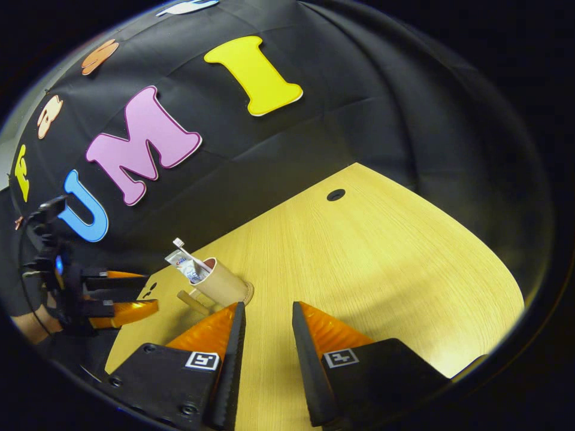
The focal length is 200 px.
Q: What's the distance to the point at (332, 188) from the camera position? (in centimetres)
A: 54.7 centimetres
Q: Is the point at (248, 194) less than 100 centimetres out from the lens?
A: Yes
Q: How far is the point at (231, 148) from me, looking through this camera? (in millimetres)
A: 498 millimetres
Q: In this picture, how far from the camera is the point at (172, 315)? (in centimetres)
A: 39.6 centimetres
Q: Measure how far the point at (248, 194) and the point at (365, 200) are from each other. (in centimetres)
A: 35.3 centimetres
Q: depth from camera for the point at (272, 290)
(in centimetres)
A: 33.4 centimetres
